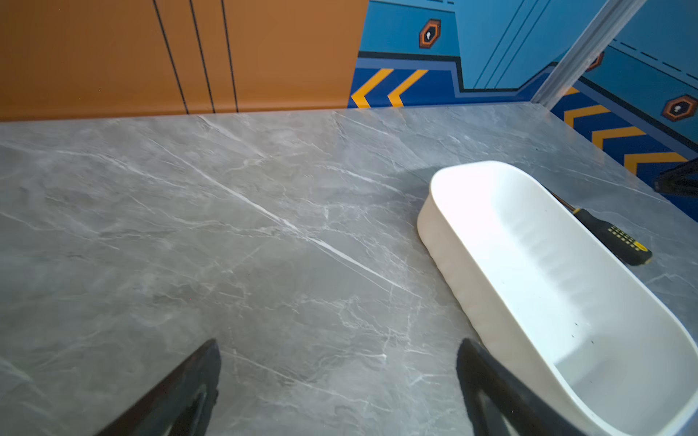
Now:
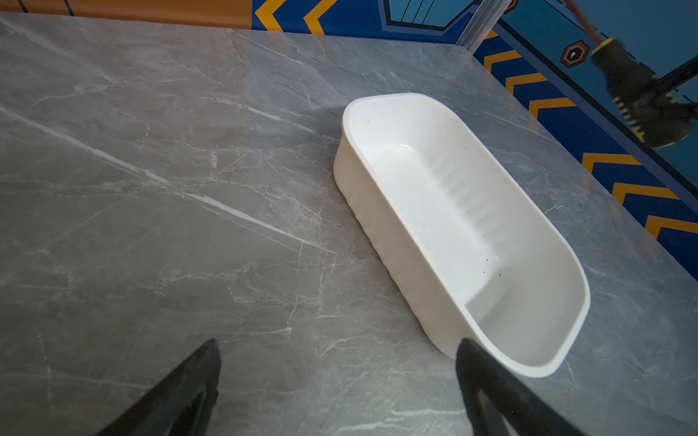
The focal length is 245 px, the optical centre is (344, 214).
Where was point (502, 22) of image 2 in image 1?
[584, 79]
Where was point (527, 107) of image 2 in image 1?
[621, 162]
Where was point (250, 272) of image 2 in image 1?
[354, 304]
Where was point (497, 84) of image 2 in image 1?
[581, 139]
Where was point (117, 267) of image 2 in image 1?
[269, 287]
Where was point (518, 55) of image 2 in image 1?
[606, 109]
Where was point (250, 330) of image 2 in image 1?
[355, 351]
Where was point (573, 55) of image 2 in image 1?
[677, 108]
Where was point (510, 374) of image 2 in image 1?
on the gripper
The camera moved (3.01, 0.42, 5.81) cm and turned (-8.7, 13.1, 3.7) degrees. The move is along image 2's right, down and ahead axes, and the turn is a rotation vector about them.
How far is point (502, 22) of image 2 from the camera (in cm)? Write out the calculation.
Match in image 1: (584, 79)
Lens distortion: small, but non-square pixels can throw off triangulation
Estimated depth ≈ 63.0 cm
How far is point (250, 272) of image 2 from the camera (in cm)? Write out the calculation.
Match in image 1: (354, 304)
Lens distortion: small
Corrected for the turn = (354, 304) rotated by (8.7, -13.1, -3.7) degrees = (303, 266)
Shift in x = 303 − 250 = 53 px
Pixels from centre = 303 − 344 = -41 px
Depth = (focal length × move right − pixels from centre × move ahead) ÷ shift = (245 × 3.01 − (-41) × 5.81) ÷ 53 = (737.45 − (-238.21)) ÷ 53 = 975.66 ÷ 53 = 18.4 cm
